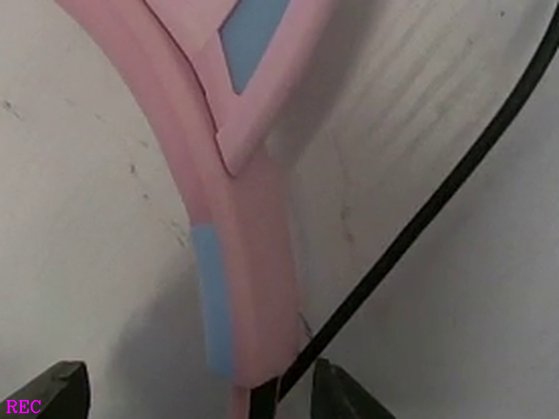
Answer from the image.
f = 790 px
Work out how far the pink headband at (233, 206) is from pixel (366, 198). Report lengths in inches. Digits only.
1.2
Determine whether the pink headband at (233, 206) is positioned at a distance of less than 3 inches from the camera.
No.
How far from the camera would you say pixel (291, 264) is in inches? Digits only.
5.2
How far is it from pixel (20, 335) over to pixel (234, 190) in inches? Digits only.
2.9
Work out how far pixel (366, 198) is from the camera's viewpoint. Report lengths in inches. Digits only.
5.5
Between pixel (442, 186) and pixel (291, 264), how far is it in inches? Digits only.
1.1
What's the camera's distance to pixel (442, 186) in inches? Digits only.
5.3
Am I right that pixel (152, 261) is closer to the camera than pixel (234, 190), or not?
No.
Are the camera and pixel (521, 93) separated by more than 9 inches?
No.
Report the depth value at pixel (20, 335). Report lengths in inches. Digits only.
6.5
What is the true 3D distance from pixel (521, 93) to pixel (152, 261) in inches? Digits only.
2.9
